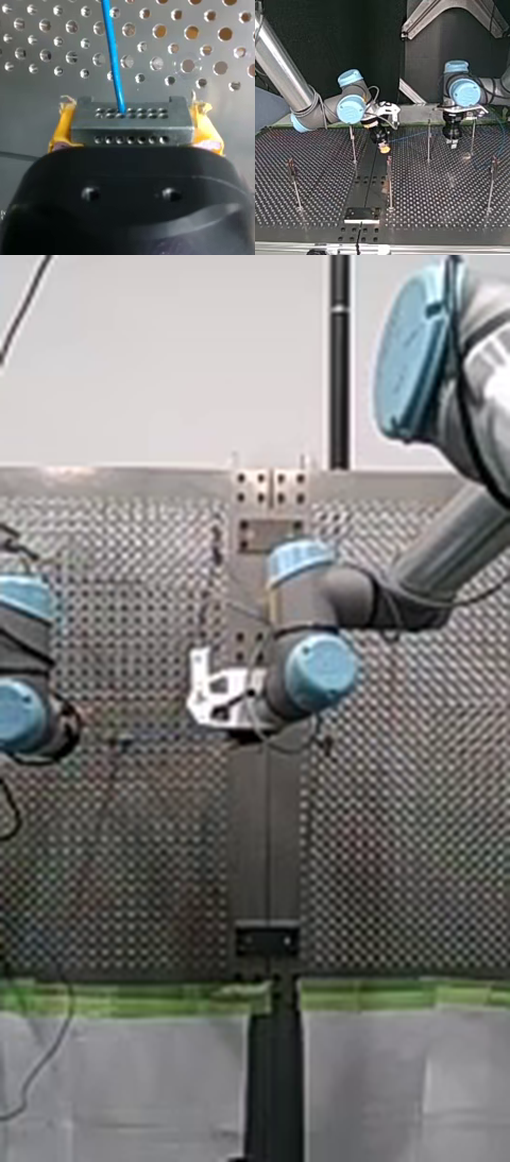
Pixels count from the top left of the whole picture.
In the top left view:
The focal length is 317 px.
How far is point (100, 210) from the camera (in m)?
0.07
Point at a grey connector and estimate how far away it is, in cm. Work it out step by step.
Pixel: (131, 119)
Endpoints: (72, 121), (191, 120)
Span in the image = √((191 - 72)² + (121 - 120)²) = 119 px
Real span ≈ 4.1 cm
Depth = focal length · real span / span in the image = 317 · 4.1 / 119 = 10.9 cm
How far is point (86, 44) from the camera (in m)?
0.22
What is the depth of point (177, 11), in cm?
19.8
